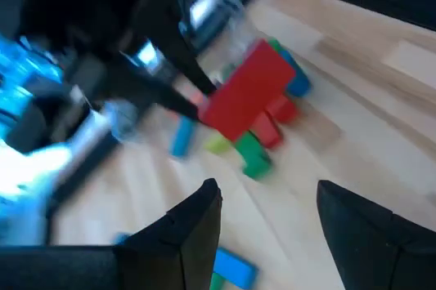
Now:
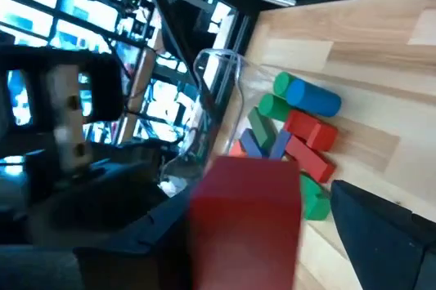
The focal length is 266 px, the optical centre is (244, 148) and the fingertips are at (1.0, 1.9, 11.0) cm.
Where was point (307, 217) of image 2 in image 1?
[243, 172]
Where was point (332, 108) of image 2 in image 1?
[301, 89]
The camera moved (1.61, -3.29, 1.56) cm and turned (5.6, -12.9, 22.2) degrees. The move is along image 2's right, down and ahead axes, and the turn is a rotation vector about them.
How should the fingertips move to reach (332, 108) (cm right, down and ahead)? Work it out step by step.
In image 1: (301, 89)
Lens distortion: small
With the camera's turn undone = (301, 89) rotated by (-5.6, 12.9, -22.2) degrees = (341, 83)
Parallax in y = 83 - 108 = -25 px
Pixels from centre = 83 - 148 = -65 px
Depth = (focal length * move down - pixels from centre * move ahead) / parallax = (266 * (-3.29) - (-65) * 1.56) / (-25) = (-875.14 - (-101.4)) / (-25) = -773.74 / (-25) = 30.9 cm
Right of the camera = (x - centre x) * depth / focal length = (332 - 244) * 30.9 / 266 = 10.2 cm
Down from the camera = (y - centre y) * depth / focal length = (108 - 148) * 30.9 / 266 = -4.6 cm
Offset = (right, down, depth) - fingertips = (10.2, -4.6, 30.9) - (1.0, 1.9, 11.0) = (9.2, -6.5, 19.9) cm
Between the fingers? no
